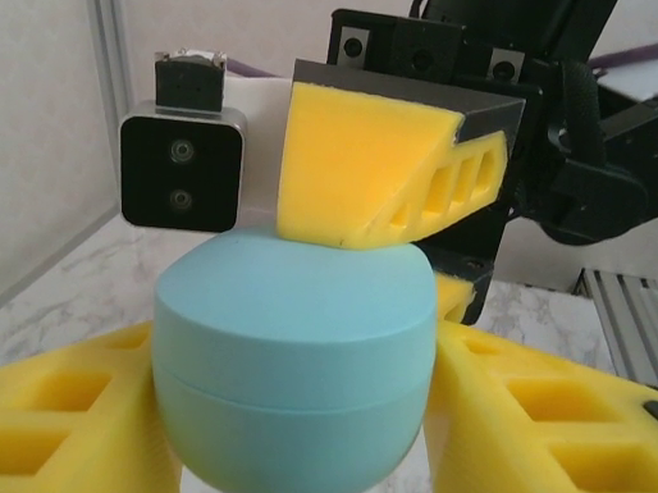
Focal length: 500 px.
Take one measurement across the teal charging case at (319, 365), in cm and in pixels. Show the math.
True size ≈ 3.5 cm
Opposite edges: (153, 358), (430, 371)
Size in the image = √((430 - 153)² + (371 - 358)²) = 277 px
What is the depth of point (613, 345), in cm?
57.5
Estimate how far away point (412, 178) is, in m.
0.08
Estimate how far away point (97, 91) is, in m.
0.76
